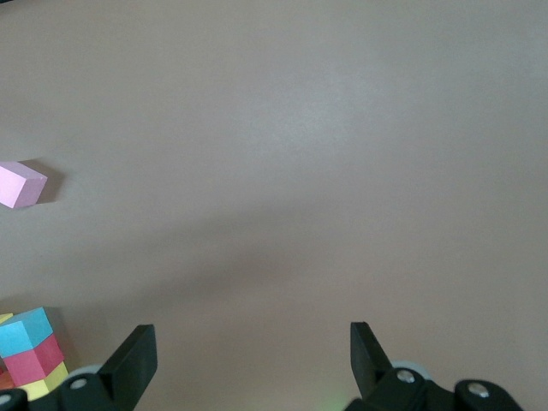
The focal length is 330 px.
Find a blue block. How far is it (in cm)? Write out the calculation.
Location: (26, 330)
Endpoints: (17, 314), (28, 349)
Size in the image = sqrt((28 - 17)^2 + (349 - 314)^2) = 37 px
Physical size: about 7.1 cm
Depth = focal length * physical size / size in the image = 330 * 7.1 / 37 = 63.3 cm
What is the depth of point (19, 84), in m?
0.601
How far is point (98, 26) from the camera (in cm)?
59.1
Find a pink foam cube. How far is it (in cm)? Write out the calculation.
Location: (21, 183)
Endpoints: (23, 164), (23, 206)
Size in the image = 206 - 164 = 42 px
Physical size: about 7.8 cm
Depth = focal length * physical size / size in the image = 330 * 7.8 / 42 = 61.3 cm
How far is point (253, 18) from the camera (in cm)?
59.4
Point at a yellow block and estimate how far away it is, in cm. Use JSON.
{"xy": [56, 376], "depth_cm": 64.6}
